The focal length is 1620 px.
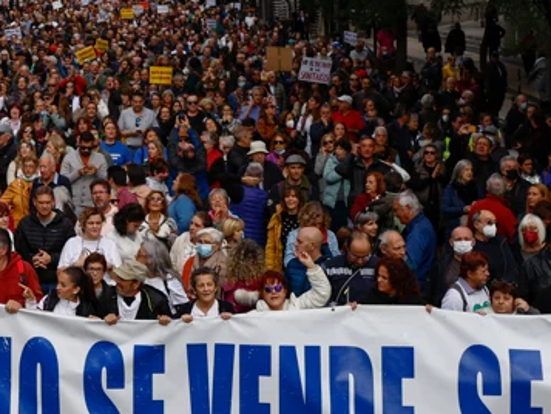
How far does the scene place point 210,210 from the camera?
12.9 m

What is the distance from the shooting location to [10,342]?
353 inches

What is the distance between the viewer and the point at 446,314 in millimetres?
8889

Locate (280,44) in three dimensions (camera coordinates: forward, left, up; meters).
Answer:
(33.74, -0.10, 3.39)

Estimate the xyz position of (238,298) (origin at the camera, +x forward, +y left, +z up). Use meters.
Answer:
(9.83, 0.22, -0.55)

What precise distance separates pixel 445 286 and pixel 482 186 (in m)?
4.39

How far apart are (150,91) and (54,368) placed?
1924 cm

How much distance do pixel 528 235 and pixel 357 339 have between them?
2.82 metres

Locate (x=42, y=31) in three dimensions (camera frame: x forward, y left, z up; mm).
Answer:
(55705, 8066, 6059)

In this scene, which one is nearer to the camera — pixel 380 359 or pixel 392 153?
pixel 380 359

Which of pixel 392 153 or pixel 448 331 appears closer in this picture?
pixel 448 331

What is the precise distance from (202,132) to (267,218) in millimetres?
5601

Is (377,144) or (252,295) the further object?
(377,144)

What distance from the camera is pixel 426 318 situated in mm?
8853

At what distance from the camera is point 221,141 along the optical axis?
704 inches

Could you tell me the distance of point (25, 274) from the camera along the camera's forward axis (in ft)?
33.9

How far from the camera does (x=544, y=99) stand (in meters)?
27.2

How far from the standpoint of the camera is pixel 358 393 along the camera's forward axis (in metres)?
8.86

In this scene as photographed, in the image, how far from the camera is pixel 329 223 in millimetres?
12717

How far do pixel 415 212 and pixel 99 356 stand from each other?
4144mm

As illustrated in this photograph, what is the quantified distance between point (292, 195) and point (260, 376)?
413 centimetres
